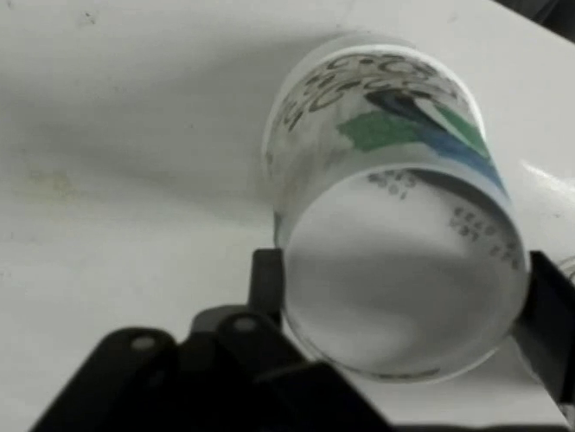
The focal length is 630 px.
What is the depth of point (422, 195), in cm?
15.9
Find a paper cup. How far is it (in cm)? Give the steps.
Pixel: (395, 228)
Opposite edges: (276, 225), (504, 190)
Apparent size = √((504 − 276)² + (225 − 190)²) = 231 px
Actual size ≈ 6.0 cm
Distance = focal length × actual size / apparent size = 630 × 6.0 / 231 = 16.4 cm
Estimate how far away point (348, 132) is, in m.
0.179
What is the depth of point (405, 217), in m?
0.161
